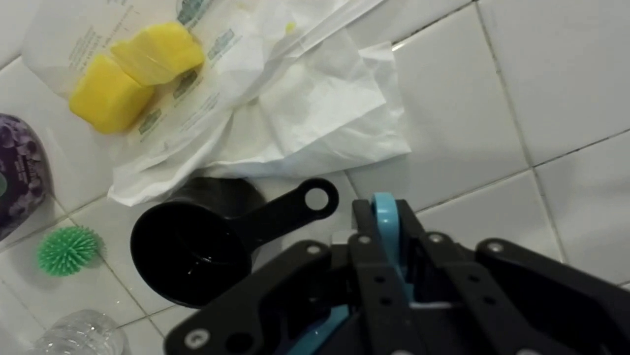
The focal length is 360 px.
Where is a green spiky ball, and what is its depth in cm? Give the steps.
Position in the image: (69, 247)
Endpoints: (67, 227), (67, 275)
Span in pixels = 275 - 227 = 48 px
True span ≈ 3.7 cm
Depth = focal length × true span / span in pixels = 360 × 3.7 / 48 = 27.8 cm
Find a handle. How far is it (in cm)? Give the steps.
Position in the image: (285, 215)
Endpoints: (239, 238), (336, 188)
Span in pixels = √((336 - 239)² + (238 - 188)²) = 109 px
True span ≈ 6.4 cm
Depth = focal length × true span / span in pixels = 360 × 6.4 / 109 = 21.1 cm
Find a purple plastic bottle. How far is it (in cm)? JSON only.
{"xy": [22, 161], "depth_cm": 26.0}
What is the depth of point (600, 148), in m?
0.22
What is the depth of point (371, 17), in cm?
21.6
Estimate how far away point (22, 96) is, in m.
0.27
